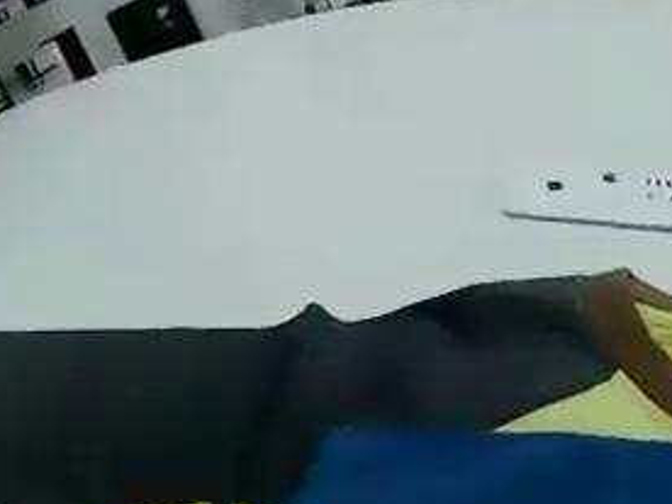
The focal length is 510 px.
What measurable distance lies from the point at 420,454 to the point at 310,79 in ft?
1.509

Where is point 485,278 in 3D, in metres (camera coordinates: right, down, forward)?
(0.069, 0.012, 0.227)

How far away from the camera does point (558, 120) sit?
327 millimetres

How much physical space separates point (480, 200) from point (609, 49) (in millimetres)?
286

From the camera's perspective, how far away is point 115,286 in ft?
0.980

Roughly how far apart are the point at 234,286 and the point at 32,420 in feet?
0.420

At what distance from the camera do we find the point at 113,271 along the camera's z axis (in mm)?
316

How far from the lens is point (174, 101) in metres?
0.642

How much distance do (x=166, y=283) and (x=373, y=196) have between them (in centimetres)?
13.4

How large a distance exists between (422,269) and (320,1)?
294.2 cm

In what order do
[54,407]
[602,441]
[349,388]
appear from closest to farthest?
[602,441], [349,388], [54,407]

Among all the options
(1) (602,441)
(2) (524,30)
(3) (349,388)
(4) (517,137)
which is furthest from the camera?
(2) (524,30)

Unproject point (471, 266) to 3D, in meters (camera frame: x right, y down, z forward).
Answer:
(0.064, 0.006, 0.236)

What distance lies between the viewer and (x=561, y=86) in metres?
0.371

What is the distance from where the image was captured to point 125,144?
54.3cm

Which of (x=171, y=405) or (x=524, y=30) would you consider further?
(x=524, y=30)

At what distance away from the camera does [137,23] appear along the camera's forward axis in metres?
2.198

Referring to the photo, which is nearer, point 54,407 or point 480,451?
point 480,451

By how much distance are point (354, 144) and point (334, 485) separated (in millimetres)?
269

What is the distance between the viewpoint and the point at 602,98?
340 millimetres

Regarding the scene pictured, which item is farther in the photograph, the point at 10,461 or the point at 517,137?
the point at 517,137

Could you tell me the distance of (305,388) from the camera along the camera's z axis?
19.5cm

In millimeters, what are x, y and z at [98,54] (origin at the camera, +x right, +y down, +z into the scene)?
(-1342, -1193, 2632)
